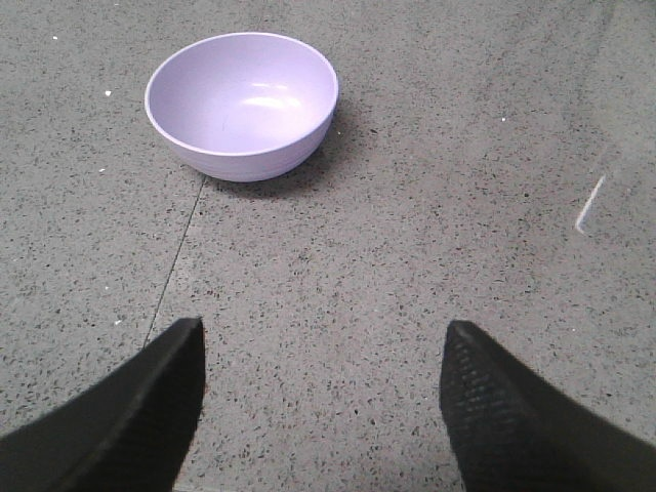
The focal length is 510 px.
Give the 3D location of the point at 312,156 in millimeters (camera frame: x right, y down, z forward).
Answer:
(-12, -57, 396)

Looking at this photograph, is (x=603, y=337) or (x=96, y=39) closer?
(x=603, y=337)

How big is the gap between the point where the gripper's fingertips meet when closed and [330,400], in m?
0.175

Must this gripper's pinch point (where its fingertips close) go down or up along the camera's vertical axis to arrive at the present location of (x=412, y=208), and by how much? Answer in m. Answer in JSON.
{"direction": "up", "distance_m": 0.045}

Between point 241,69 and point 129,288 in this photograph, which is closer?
point 129,288

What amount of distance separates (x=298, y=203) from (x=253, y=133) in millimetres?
73

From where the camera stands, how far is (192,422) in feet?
0.356

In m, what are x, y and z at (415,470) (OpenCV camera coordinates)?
(0.045, 0.123, 0.261)

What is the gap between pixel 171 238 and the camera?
35.0cm

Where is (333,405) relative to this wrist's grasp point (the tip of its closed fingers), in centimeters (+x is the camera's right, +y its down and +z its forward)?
(0.3, 6.7, 16.1)

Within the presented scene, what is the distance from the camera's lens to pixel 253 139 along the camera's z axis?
15.50 inches

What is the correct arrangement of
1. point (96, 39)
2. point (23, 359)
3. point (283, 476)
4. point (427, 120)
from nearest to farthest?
point (283, 476) < point (23, 359) < point (427, 120) < point (96, 39)

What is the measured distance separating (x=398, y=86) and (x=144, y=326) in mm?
288

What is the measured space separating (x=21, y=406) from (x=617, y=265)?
0.370 meters

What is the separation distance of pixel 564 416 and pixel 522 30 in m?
0.501

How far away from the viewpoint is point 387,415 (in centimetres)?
27.8

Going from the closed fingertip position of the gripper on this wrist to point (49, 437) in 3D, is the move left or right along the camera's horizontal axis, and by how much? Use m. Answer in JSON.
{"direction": "left", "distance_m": 0.038}

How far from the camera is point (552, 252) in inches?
13.44

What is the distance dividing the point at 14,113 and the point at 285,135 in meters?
0.235

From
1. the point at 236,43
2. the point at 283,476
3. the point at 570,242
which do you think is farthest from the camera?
the point at 236,43

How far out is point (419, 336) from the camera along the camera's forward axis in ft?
1.003

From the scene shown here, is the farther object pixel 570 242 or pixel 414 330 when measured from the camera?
pixel 570 242

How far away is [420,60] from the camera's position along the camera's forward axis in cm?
47.1

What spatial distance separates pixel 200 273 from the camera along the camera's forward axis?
0.333 m

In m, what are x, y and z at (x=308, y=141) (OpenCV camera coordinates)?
(-0.013, -0.058, 0.335)

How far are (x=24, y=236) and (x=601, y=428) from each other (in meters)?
0.374

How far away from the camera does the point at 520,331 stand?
0.307m
